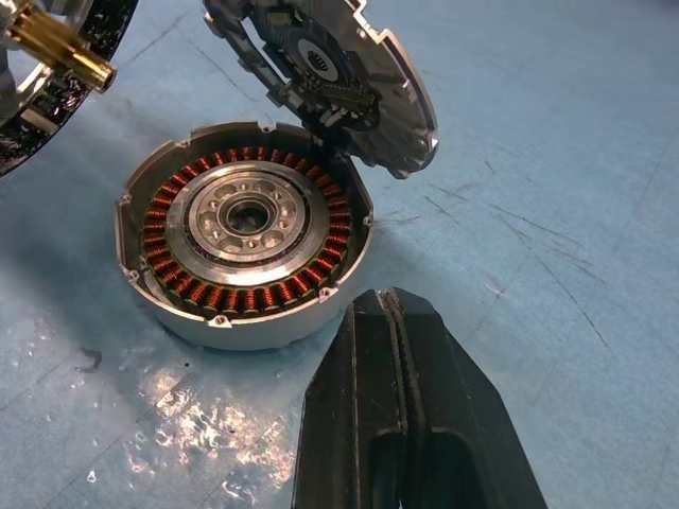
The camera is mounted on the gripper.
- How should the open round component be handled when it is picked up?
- Grip the outer casing; avoid the coils
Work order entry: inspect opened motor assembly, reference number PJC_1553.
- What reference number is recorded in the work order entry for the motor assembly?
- PJC_1553
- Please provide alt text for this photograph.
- An opened electric motor rests on a scuffed blue surface in front of a black gripper.
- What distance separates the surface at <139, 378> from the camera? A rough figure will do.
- 6 in
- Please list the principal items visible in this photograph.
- Open motor, circuit-board part, brass-coloured fitting, black gripper, blue surface
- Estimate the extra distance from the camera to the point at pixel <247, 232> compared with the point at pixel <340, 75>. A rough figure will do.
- 1 in
